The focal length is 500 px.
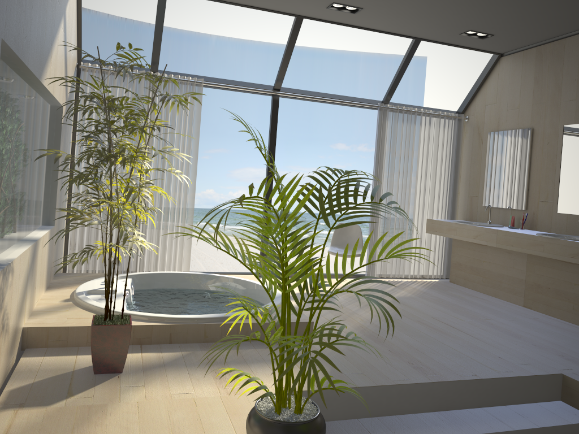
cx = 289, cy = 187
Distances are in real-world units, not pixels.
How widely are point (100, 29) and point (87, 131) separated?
1308 cm

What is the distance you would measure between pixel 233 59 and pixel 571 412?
1430 centimetres

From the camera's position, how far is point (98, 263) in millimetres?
5001

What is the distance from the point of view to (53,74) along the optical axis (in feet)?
11.2

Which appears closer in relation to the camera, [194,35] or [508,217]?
[508,217]

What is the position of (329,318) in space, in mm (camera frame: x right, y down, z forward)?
(325, 1073, 4083)

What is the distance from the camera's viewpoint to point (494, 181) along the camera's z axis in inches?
226

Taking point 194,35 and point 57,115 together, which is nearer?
point 57,115

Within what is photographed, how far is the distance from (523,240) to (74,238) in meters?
4.26

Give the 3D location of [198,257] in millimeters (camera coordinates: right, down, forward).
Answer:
(-2841, 2223, 15668)

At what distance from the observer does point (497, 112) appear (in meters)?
5.80

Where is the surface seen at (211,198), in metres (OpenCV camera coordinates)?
(-2.44, 0.35, 15.73)

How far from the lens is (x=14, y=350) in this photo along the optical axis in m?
2.72

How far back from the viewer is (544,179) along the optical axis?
510 cm

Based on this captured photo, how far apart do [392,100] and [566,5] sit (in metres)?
12.2

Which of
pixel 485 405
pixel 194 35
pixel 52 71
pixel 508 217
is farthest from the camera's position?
pixel 194 35

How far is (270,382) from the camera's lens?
268cm

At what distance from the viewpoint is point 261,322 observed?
1.76 meters

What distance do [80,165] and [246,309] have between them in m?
3.71

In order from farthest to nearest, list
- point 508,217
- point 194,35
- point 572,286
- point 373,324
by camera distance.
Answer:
point 194,35
point 508,217
point 572,286
point 373,324

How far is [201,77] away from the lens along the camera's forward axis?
5.37 m

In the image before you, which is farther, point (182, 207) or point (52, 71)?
point (182, 207)

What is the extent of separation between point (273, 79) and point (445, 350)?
13.5m
